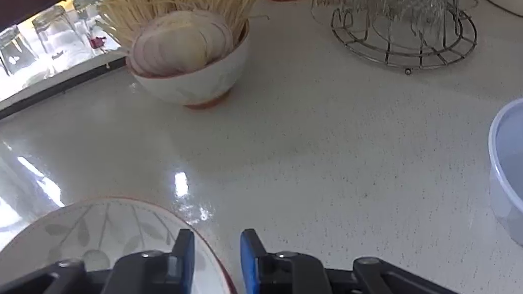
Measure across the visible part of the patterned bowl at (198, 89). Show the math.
Physical size: about 9.1 cm
Edge pixels: (147, 89), (246, 59)
Size in pixels = sqrt((246 - 147)^2 + (89 - 59)^2) = 103 px
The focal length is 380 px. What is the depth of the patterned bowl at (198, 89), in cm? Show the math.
Depth = focal length * physical size / size in pixels = 380 * 9.1 / 103 = 33.6 cm
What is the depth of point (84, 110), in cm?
42.3
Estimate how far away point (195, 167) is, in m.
0.32
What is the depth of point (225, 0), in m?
0.32
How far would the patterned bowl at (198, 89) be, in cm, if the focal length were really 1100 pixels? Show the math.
Depth = focal length * physical size / size in pixels = 1100 * 9.1 / 103 = 97.2 cm
